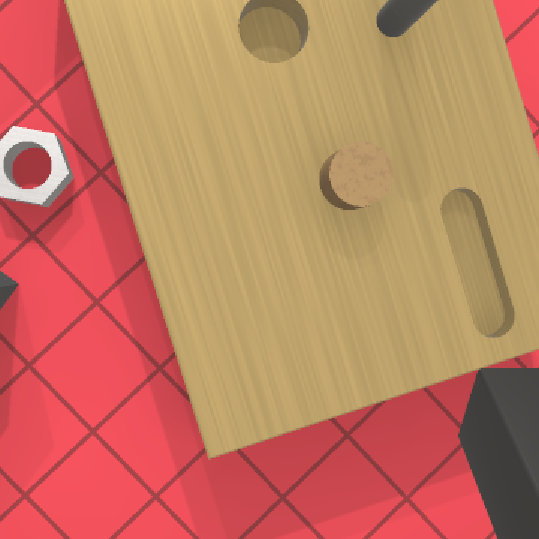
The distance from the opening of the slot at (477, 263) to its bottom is 0.005 m.
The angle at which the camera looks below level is 81 deg.
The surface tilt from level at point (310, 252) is 0 deg.
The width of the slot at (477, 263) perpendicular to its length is 0.011 m.
